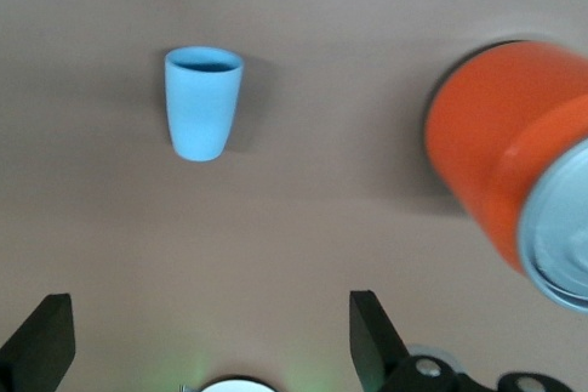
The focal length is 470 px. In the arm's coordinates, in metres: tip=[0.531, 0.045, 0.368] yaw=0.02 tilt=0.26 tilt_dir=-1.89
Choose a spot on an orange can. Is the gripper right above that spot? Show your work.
Orange can: pixel (526, 120)
Where the gripper would land: (258, 63)
Offset right in the image: about 0.214 m
Offset up in the image: about -0.010 m
Image right, in the arm's axes = (cos(yaw), sin(yaw)) = (cos(0.02), sin(0.02)) = (1.000, 0.020)
Image up, in the arm's axes = (-sin(yaw), cos(yaw)) = (-0.020, 1.000)
Move = offset right * image right + offset up * image up = 0.214 * (1.000, 0.020) + (-0.010) * (-0.020, 1.000) = (0.214, -0.006) m
Target = tip + move = (0.531, 0.045) + (0.214, -0.006) = (0.745, 0.039) m
Length of the move = sqrt(0.214^2 + (-0.006)^2) = 0.214 m
Lined up (within 0.02 m)? 0.214 >= 0.02, so no
